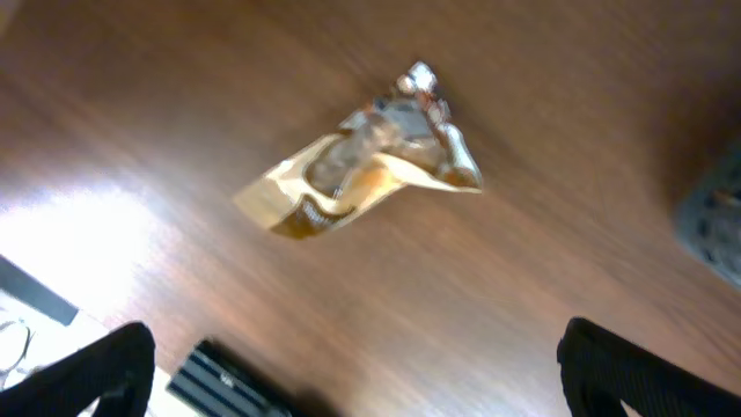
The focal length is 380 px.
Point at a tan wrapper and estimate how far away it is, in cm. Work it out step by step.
Position in the image: (395, 148)
Edges: (295, 238), (451, 125)
Size in the image = √((451 − 295)² + (238 − 125)²) = 193 px
Physical size ≈ 17.4 cm
Depth = focal length × physical size / size in the image = 380 × 17.4 / 193 = 34.3 cm
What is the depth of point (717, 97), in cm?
36.6
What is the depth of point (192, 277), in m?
0.407
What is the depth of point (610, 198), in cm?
38.0
